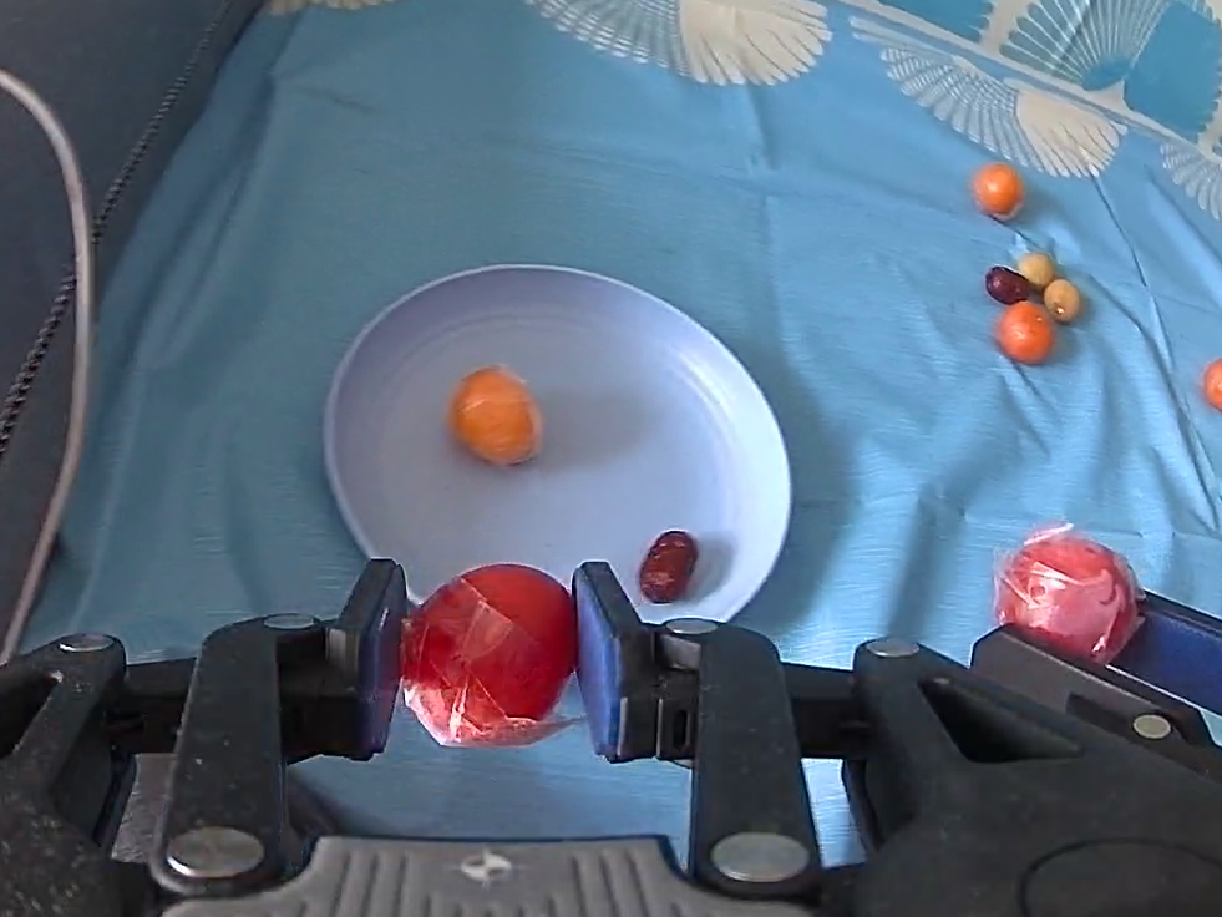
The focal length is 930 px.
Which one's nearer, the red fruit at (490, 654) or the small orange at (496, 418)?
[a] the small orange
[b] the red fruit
b
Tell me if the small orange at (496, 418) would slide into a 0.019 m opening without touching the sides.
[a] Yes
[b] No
b
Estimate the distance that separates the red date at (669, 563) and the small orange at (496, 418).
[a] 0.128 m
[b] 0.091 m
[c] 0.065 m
b
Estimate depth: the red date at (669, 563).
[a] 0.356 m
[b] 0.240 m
a
